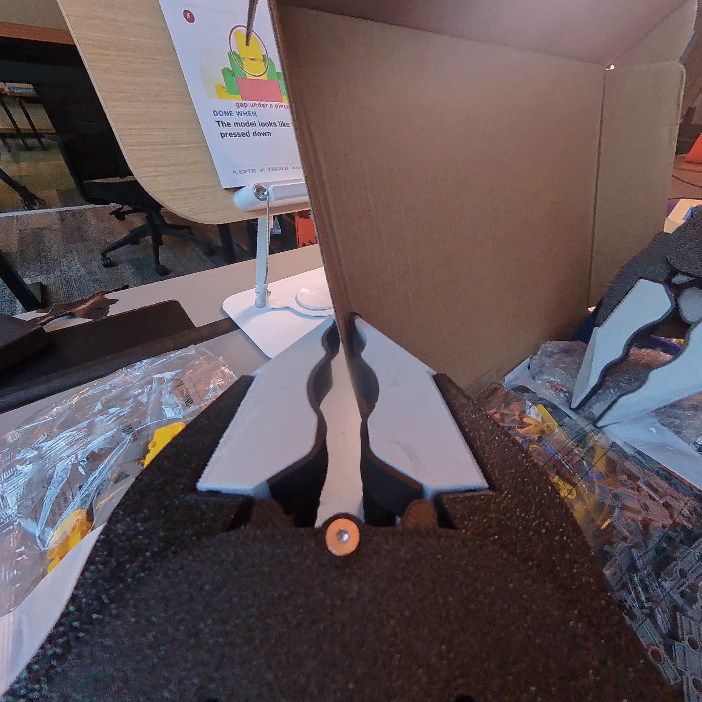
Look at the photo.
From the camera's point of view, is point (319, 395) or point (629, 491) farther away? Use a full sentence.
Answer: Of point (629, 491) and point (319, 395), the one with the larger depth is point (629, 491).
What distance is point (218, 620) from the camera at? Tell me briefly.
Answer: Point (218, 620) lies at roughly 4.3 cm from the camera.
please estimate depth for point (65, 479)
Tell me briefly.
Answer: Judging by eye, point (65, 479) is 19.9 cm from the camera.
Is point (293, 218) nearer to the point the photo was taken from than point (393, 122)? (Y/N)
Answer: N
